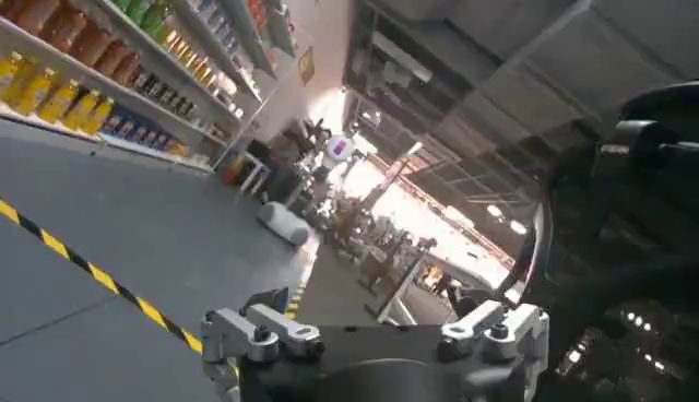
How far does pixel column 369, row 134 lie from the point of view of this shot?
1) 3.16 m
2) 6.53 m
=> 2)
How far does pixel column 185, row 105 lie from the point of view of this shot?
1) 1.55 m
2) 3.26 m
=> 2)
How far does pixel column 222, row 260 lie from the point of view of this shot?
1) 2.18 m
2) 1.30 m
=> 1)
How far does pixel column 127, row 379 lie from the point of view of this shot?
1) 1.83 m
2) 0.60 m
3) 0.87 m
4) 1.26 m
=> 3)
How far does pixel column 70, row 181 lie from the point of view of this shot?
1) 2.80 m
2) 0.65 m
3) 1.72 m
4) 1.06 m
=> 3)
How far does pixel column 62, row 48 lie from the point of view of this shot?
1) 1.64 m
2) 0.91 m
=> 1)
